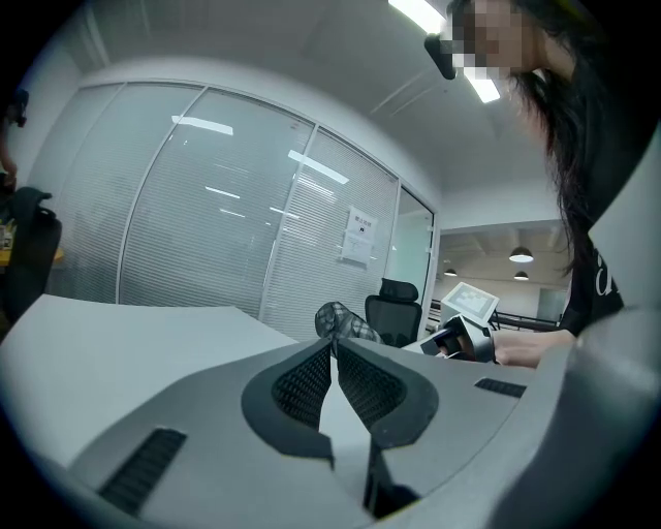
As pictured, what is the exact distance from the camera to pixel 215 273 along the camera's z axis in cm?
83.9

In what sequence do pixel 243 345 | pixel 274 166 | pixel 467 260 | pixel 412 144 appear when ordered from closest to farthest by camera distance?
1. pixel 243 345
2. pixel 274 166
3. pixel 412 144
4. pixel 467 260

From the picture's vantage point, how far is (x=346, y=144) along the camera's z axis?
1.24 metres

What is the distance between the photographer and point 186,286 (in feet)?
2.46

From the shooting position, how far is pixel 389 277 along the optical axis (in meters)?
1.58

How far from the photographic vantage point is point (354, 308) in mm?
1347

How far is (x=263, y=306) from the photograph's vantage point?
3.223ft

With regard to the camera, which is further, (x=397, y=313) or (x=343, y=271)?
(x=343, y=271)

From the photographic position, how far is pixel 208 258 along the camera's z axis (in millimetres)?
814

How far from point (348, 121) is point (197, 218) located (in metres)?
1.61

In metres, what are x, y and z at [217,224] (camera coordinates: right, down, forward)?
(-0.708, -0.244, 0.831)

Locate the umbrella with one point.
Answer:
[343, 321]

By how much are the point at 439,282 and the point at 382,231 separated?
12.826 feet

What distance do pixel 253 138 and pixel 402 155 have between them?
1699 millimetres

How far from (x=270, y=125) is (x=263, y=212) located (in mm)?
729

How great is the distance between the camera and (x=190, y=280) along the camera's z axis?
76.2 cm

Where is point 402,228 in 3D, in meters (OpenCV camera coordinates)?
(0.814, -0.400, 1.671)

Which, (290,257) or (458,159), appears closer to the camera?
(290,257)
